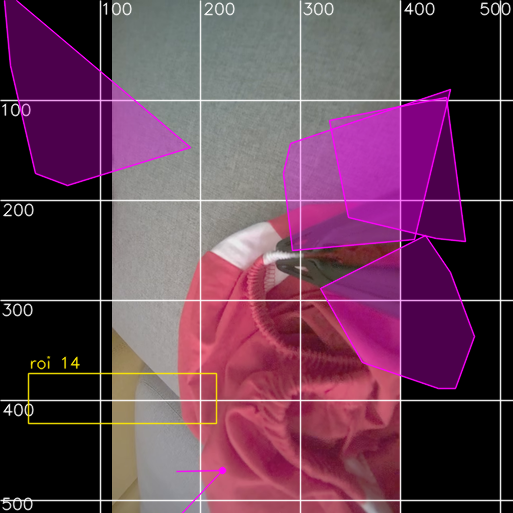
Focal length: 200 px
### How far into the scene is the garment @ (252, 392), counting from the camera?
9.0 centimetres

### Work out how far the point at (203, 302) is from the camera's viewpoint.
11.5 centimetres

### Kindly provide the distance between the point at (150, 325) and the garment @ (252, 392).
21.1 centimetres

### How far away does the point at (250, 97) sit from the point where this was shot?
12.8 centimetres

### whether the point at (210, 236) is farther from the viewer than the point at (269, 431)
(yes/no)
yes

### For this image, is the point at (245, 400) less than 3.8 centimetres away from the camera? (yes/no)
no

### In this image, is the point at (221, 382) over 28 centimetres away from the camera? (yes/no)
no

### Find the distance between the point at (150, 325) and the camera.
24.5 centimetres

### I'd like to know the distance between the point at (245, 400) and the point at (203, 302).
5.5 centimetres

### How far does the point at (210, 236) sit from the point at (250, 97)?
10.2 centimetres

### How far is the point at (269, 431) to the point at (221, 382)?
4.2 centimetres

